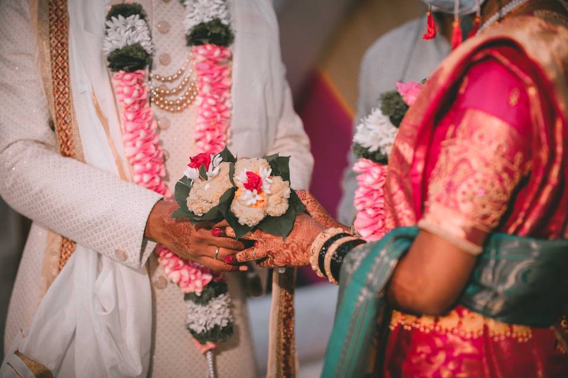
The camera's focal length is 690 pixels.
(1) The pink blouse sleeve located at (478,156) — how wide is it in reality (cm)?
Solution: roughly 16 cm
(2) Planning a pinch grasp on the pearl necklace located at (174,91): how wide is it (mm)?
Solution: roughly 109 mm
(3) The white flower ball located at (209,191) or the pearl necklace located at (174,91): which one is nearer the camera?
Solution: the white flower ball
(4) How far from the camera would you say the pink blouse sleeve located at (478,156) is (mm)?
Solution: roughly 1111 mm
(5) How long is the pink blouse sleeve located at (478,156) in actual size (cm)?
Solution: roughly 30 cm
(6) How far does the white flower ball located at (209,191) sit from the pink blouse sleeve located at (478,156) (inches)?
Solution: roughly 21 in
